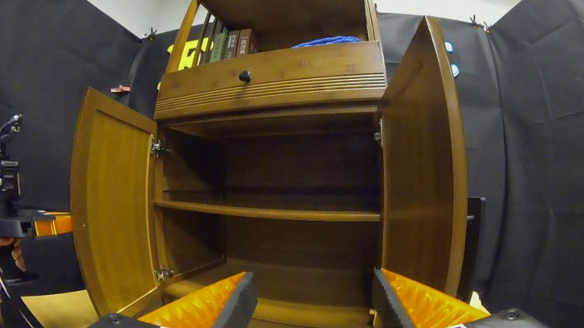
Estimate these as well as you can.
Work out how far the surface at x=323, y=80 is from the camera's viewpoint. (in cm) Roughly is fine. The camera depth at the surface at x=323, y=80 is 48cm.
Give the pixel coordinates of the small knob. x=244, y=76
